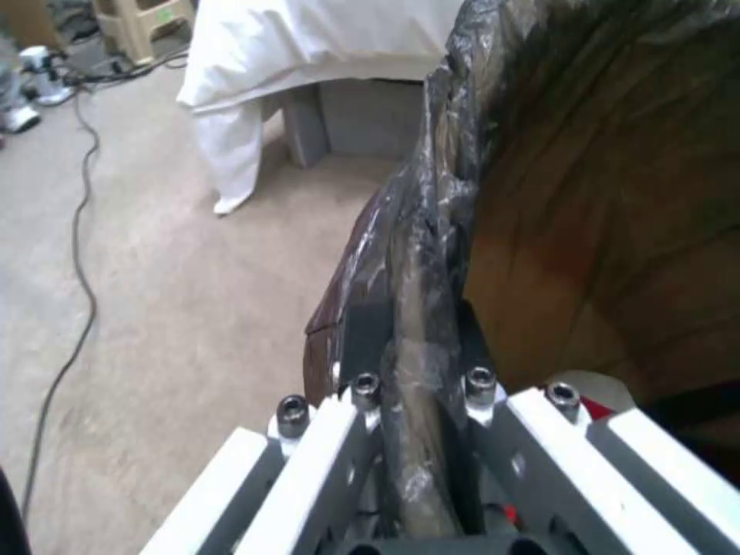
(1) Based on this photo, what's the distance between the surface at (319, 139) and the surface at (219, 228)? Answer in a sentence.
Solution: The vector from the surface at (319, 139) to the surface at (219, 228) has a length of 32 cm.
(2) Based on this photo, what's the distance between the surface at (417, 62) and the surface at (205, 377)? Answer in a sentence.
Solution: The vector from the surface at (417, 62) to the surface at (205, 377) has a length of 59 cm.
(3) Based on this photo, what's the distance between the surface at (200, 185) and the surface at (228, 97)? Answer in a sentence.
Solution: The vector from the surface at (200, 185) to the surface at (228, 97) has a length of 31 cm.
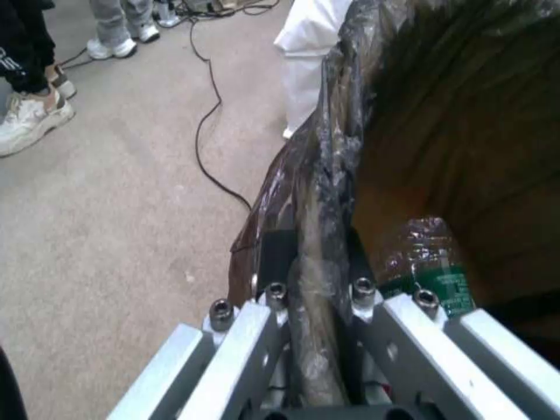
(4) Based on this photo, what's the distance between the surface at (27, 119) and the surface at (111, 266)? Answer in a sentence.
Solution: The vector from the surface at (27, 119) to the surface at (111, 266) has a length of 72 cm.
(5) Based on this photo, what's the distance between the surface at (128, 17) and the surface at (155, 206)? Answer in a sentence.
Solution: The vector from the surface at (128, 17) to the surface at (155, 206) has a length of 118 cm.
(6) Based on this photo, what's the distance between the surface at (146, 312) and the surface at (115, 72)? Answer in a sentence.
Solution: The vector from the surface at (146, 312) to the surface at (115, 72) has a length of 114 cm.
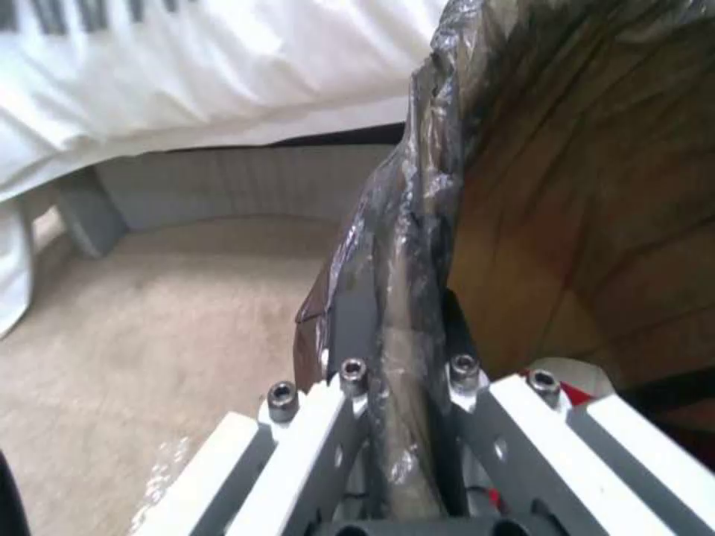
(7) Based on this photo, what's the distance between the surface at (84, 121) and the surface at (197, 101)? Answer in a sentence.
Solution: The vector from the surface at (84, 121) to the surface at (197, 101) has a length of 24 cm.
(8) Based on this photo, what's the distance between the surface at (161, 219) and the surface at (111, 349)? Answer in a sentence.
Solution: The vector from the surface at (161, 219) to the surface at (111, 349) has a length of 30 cm.
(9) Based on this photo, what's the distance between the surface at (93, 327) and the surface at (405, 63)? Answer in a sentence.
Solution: The vector from the surface at (93, 327) to the surface at (405, 63) has a length of 74 cm.
